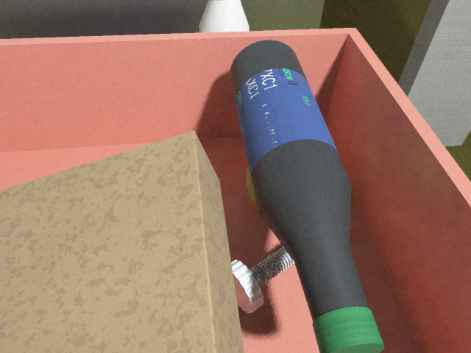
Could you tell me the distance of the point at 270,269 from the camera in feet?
0.941

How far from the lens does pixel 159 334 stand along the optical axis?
5.68 inches

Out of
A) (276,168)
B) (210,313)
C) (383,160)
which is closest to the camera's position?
(210,313)

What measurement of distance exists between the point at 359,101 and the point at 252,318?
20.5 cm

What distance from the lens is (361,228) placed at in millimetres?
345

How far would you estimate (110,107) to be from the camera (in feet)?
1.229

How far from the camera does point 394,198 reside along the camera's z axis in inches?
11.53

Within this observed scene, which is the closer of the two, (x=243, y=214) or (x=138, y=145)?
(x=243, y=214)

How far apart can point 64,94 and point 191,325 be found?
29.0cm

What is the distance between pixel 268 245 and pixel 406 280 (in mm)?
110

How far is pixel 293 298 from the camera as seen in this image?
0.297 meters

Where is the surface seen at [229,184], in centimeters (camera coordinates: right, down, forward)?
(-0.6, 0.8, 37.6)

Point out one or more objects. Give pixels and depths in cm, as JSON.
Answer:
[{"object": "bolt", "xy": [260, 272], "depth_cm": 28.4}]

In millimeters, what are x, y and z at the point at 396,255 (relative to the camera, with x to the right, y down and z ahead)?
(125, 61, 297)

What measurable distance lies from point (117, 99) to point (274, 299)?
0.768ft

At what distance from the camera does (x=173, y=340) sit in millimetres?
141

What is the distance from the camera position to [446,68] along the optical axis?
45.58 inches

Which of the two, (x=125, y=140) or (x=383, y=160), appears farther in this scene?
(x=125, y=140)
